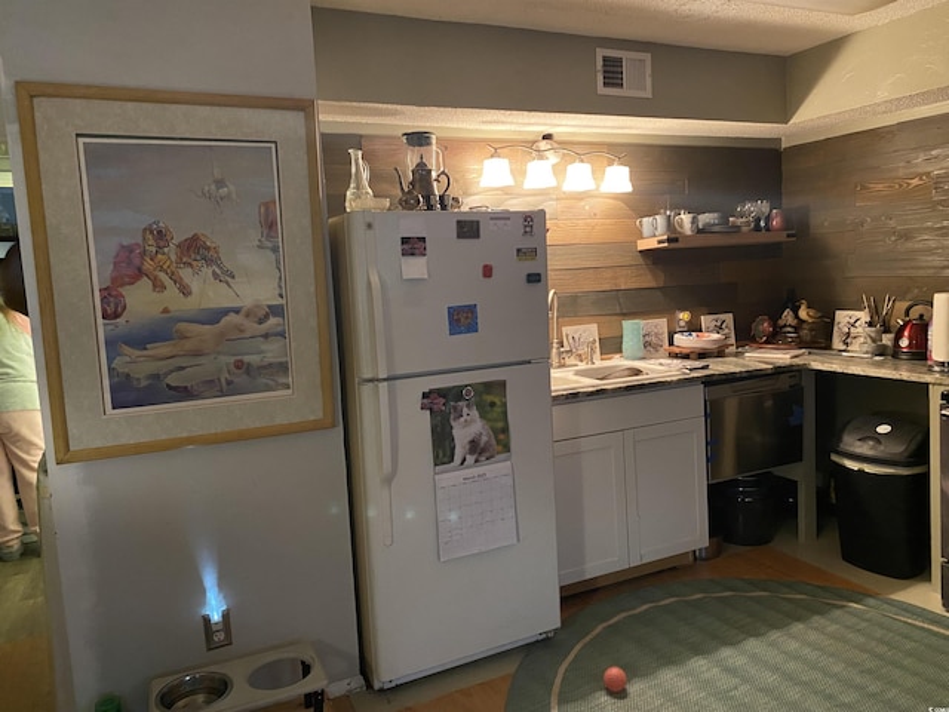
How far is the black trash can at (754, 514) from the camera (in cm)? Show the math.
Edges: (751, 475), (751, 546)
Physical span ~ 34.3 cm
Apparent span = 546 - 475 = 71 px
Focal length ~ 720 px
Depth = focal length * physical span / apparent span = 720 * 34.3 / 71 = 347.8 cm
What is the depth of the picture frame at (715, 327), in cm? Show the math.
Edges: (700, 329), (735, 329)
Physical span ~ 18.8 cm
Apparent span = 735 - 700 = 35 px
Depth = focal length * physical span / apparent span = 720 * 18.8 / 35 = 386.7 cm
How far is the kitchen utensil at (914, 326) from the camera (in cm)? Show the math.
Edges: (914, 301), (909, 359)
Physical span ~ 26.4 cm
Apparent span = sqrt((914 - 909)**2 + (359 - 301)**2) = 58 px
Depth = focal length * physical span / apparent span = 720 * 26.4 / 58 = 327.7 cm
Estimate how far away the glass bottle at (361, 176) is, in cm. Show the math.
Edges: (361, 149), (357, 210)
Physical span ~ 21.4 cm
Apparent span = sqrt((361 - 357)**2 + (210 - 149)**2) = 61 px
Depth = focal length * physical span / apparent span = 720 * 21.4 / 61 = 252.6 cm
